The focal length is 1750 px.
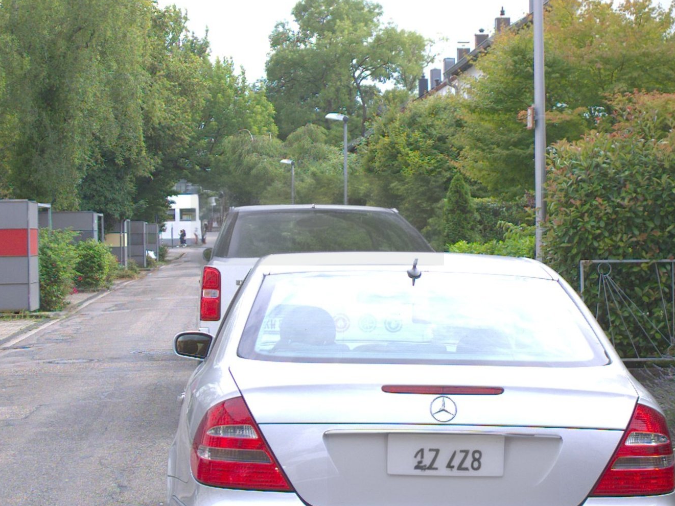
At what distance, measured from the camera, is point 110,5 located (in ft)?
157

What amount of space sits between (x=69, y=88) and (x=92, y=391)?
111ft

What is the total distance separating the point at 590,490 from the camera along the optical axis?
5513 mm

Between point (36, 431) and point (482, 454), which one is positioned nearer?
point (482, 454)

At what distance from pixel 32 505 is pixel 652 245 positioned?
7048 mm

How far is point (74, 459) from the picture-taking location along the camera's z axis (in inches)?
469

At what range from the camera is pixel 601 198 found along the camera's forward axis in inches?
599

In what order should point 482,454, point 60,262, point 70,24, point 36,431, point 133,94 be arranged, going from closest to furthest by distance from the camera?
1. point 482,454
2. point 36,431
3. point 60,262
4. point 70,24
5. point 133,94

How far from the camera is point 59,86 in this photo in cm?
4858

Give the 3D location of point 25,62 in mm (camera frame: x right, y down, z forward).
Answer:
(-8766, -5322, 49012)

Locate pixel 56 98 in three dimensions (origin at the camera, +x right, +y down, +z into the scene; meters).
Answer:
(-8.09, -4.43, 50.29)

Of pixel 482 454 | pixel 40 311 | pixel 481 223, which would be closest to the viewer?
pixel 482 454

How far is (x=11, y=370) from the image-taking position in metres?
20.8

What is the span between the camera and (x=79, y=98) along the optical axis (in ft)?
167

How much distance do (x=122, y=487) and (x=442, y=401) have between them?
18.1ft

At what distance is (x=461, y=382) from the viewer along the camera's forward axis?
5.65 meters

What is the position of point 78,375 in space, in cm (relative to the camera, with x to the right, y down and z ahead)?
(-287, 135, 1930)

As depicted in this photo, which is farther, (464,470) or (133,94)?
(133,94)

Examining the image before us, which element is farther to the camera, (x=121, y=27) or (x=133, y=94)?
(x=133, y=94)

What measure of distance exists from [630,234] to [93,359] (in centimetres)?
914

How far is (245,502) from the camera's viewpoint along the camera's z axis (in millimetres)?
5442

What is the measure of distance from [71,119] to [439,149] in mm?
18810

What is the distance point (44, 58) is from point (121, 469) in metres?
36.8
